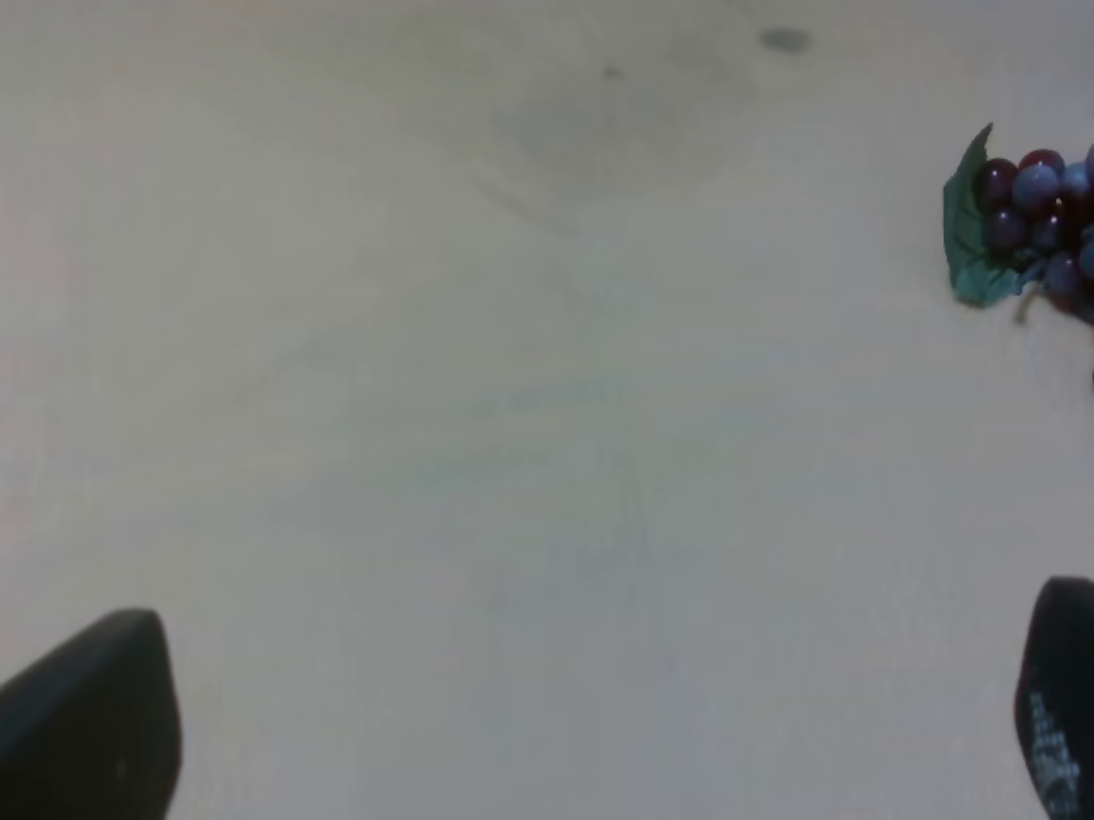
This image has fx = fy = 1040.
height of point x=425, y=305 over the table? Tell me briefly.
It's 0.0 centimeters up.
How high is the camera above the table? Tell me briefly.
The camera is at 35.3 centimeters.
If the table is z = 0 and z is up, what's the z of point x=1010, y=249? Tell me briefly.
Its height is 1.5 centimeters.
